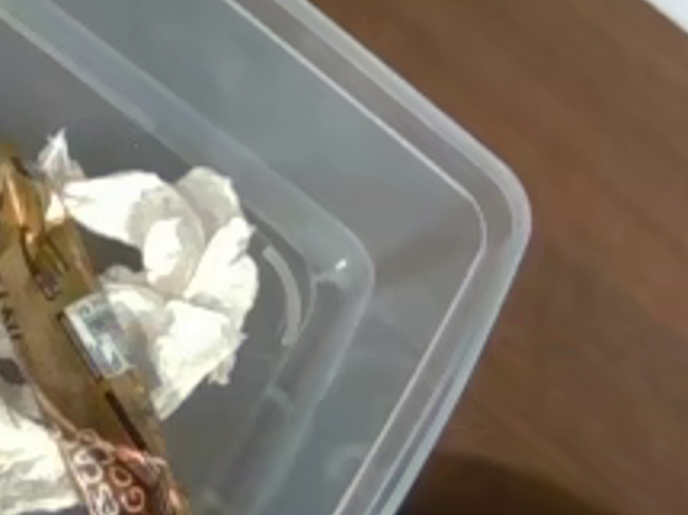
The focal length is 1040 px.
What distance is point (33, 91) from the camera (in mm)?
385

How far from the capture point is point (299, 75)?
0.35m

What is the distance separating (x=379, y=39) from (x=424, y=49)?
22 millimetres

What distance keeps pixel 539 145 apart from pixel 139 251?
0.21 m

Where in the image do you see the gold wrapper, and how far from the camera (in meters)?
(91,401), 0.325 meters

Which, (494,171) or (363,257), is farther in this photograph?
(363,257)

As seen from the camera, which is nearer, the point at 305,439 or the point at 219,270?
the point at 219,270

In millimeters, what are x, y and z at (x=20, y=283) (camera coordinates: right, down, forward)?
(-107, 8, 333)

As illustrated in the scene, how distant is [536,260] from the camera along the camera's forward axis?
18.83 inches

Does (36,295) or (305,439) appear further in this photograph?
(305,439)

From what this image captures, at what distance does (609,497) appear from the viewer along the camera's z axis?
18.05 inches

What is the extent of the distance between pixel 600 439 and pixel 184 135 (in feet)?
0.70

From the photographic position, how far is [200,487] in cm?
37.1

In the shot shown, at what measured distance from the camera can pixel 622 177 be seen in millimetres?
514

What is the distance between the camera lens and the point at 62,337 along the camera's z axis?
33.1 cm

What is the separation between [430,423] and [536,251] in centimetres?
19.3

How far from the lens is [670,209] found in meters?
0.52

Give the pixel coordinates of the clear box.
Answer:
(411,190)

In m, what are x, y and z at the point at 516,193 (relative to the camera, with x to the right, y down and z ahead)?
(0.050, -0.019, 0.341)
